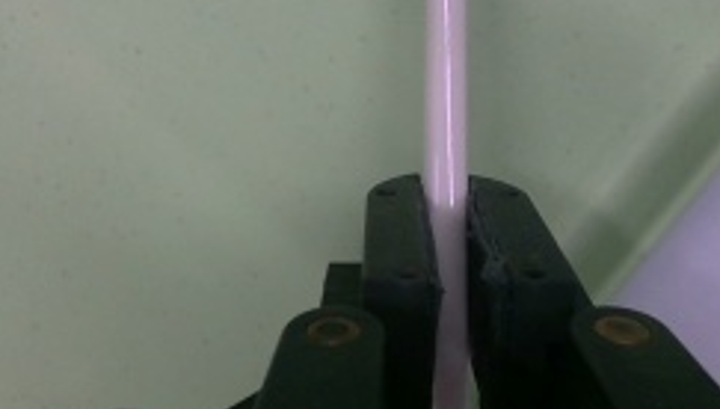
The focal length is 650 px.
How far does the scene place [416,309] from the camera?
73 millimetres

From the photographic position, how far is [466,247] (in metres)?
0.089

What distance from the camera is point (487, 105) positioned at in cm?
11.6

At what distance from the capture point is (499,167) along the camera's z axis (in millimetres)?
117

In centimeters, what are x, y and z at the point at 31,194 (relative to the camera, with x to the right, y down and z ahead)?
(-6.3, -0.2, 12.6)

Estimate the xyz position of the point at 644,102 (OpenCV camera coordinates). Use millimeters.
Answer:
(51, -18, 113)

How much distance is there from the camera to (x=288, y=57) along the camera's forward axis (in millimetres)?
120

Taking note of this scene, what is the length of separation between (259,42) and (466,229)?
0.185ft

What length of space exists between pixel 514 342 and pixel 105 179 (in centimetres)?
8.6

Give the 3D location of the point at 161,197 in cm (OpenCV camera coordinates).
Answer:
(-3.7, -0.2, 12.3)

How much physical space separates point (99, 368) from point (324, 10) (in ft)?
0.264

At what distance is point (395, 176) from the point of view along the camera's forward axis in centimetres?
11.9

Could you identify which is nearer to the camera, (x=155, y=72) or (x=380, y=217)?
(x=380, y=217)

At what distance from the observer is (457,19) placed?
8.9 centimetres

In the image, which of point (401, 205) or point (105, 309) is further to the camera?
point (105, 309)

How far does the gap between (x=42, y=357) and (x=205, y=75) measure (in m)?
0.063

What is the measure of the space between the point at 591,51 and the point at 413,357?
2.75 inches

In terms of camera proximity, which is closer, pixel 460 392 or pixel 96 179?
pixel 460 392

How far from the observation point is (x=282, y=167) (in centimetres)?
12.1

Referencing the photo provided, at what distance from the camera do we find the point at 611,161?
0.114 meters

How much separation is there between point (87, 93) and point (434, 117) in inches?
2.81
